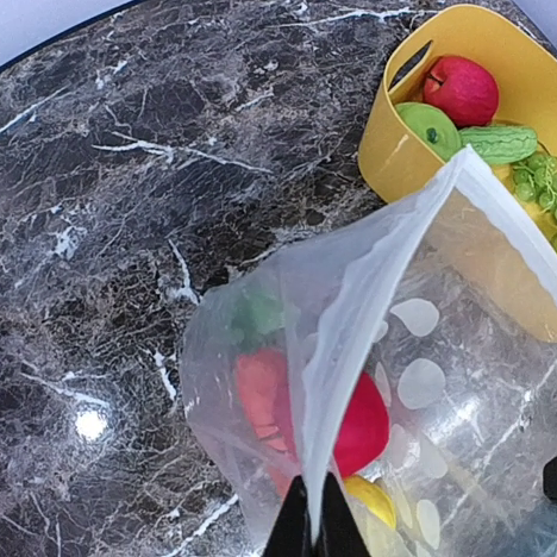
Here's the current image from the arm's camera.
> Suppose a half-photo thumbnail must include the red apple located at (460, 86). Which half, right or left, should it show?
Right
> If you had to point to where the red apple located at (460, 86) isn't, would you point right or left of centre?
Left
